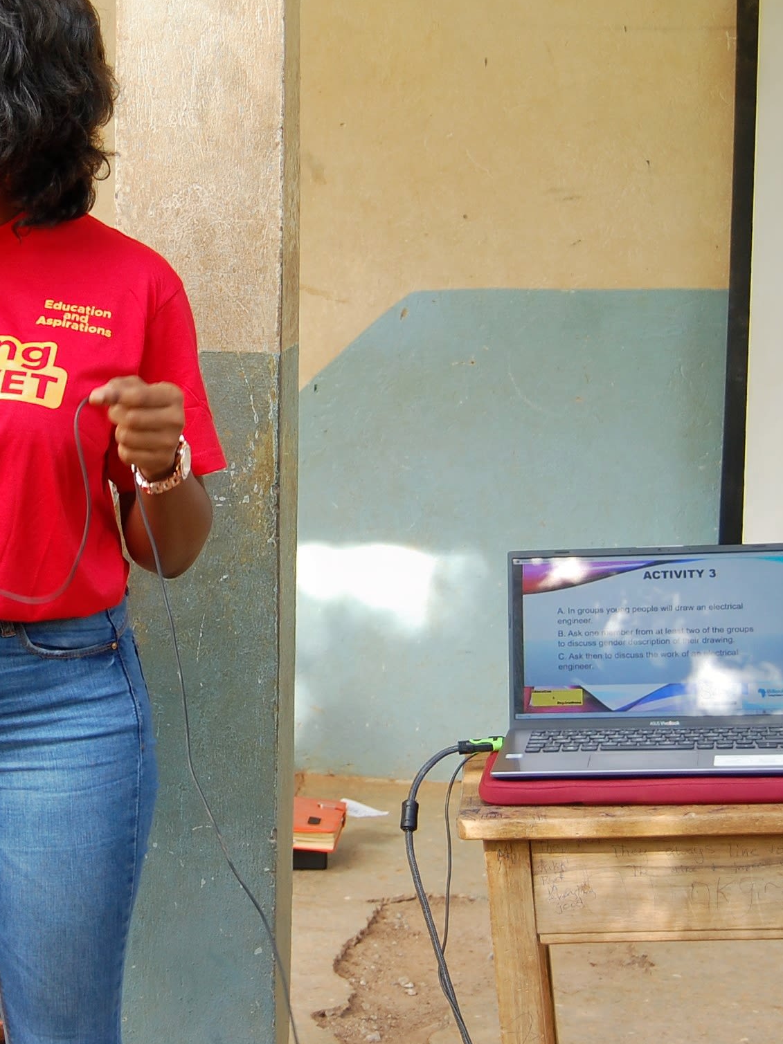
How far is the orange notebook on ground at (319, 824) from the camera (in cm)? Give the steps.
Edges: (319, 799), (319, 851)
True span ≈ 14.2 cm
Apparent span = 851 − 799 = 52 px
Focal length ≈ 1450 px
Depth = focal length × true span ÷ apparent span = 1450 × 14.2 ÷ 52 = 396.0 cm
